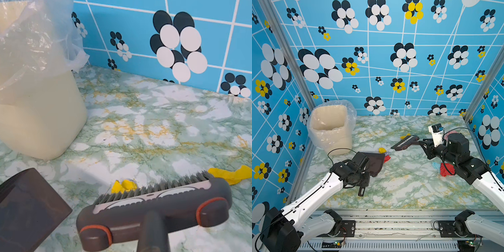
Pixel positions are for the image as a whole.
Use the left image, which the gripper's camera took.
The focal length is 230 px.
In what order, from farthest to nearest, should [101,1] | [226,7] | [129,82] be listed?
[129,82] > [101,1] > [226,7]

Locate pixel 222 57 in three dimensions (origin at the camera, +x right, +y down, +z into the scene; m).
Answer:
(0.230, -0.150, 0.523)

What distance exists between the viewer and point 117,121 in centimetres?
60.1

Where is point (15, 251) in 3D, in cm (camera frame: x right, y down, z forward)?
(-13.8, 15.0, 28.9)

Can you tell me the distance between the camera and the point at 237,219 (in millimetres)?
354

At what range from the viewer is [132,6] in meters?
0.593

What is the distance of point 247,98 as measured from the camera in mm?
539

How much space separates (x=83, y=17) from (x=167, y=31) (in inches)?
11.14

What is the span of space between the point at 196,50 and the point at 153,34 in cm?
12.4

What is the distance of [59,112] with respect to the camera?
0.524 meters

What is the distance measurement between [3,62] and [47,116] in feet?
0.439

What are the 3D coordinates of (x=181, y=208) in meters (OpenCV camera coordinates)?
(0.042, 0.059, 0.161)

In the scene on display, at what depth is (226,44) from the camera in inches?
19.69

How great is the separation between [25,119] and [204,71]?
42.9cm

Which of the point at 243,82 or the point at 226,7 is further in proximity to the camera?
the point at 243,82

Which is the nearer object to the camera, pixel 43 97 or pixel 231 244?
pixel 231 244

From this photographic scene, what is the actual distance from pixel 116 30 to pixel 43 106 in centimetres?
32.3

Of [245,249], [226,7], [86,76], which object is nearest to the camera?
[245,249]

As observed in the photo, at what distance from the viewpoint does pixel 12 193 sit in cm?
35.0

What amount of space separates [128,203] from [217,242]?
9.88 inches

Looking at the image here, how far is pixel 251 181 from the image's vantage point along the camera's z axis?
0.394 m

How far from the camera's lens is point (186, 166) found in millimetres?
452

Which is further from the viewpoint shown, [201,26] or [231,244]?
[201,26]
